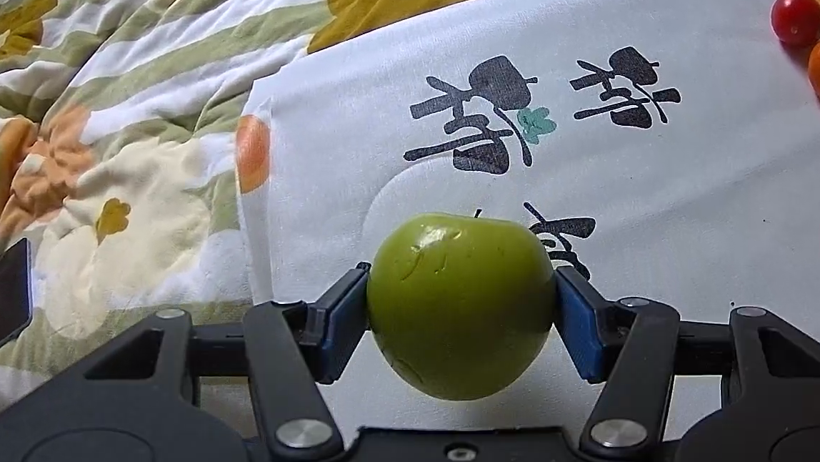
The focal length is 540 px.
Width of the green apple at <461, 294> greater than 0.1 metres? No
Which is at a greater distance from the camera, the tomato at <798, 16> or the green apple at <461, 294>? The tomato
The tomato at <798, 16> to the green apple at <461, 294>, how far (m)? 0.229 metres
